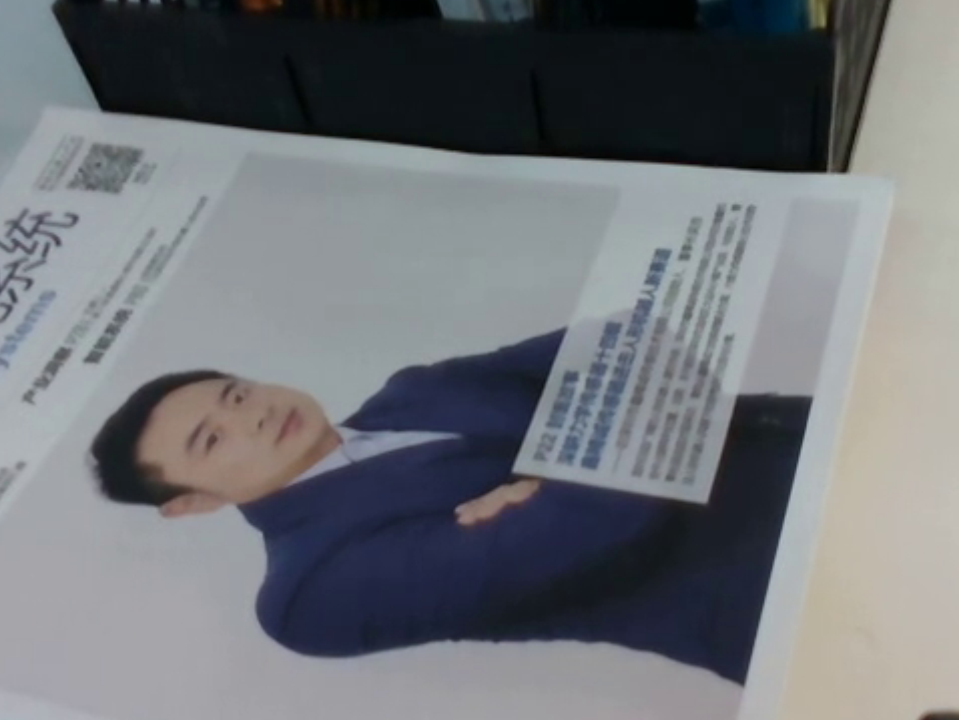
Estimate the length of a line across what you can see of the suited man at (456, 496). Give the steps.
Actual size ≈ 18.4 cm
Edges: (97, 475), (782, 515)
Apparent size = √((782 - 97)² + (515 - 475)²) = 686 px
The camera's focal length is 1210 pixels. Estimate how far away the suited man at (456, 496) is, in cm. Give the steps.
Depth = focal length · actual size / apparent size = 1210 · 18.4 / 686 = 32.5 cm
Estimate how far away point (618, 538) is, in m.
0.295
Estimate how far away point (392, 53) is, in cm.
37.5
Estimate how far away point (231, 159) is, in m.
0.413
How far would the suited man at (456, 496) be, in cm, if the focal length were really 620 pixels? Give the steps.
Depth = focal length · actual size / apparent size = 620 · 18.4 / 686 = 16.6 cm
